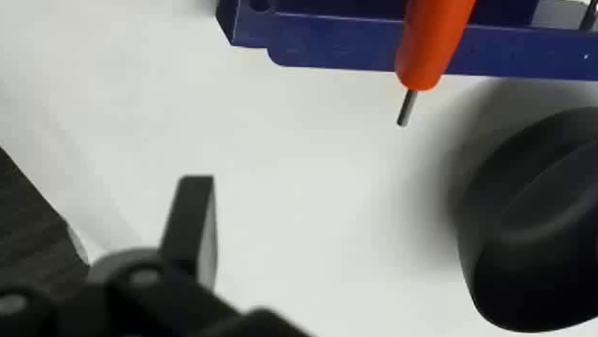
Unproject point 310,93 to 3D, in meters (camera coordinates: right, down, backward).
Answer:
(0.006, -0.041, -0.389)

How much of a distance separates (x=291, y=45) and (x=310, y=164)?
11.6 centimetres

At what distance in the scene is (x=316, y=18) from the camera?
0.997ft

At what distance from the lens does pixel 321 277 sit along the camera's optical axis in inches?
18.32

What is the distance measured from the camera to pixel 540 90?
1.420ft

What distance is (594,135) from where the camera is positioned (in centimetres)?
40.4

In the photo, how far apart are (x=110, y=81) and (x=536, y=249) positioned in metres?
0.314

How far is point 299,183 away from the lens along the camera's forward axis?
1.366 feet

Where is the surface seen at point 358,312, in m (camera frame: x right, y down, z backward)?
(0.042, 0.102, -0.494)

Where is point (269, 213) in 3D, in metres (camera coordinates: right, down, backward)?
(-0.018, 0.027, -0.422)

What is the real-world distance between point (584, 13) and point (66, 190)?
0.287 meters

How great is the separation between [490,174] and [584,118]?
64 mm

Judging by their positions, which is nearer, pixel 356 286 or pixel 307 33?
pixel 307 33

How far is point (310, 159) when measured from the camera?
0.410 m

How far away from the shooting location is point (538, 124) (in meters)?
0.436

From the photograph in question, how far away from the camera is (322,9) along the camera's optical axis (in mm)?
309

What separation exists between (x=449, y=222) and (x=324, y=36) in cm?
21.0

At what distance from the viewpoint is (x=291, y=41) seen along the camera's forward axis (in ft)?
1.010

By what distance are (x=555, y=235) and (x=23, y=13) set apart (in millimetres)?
369
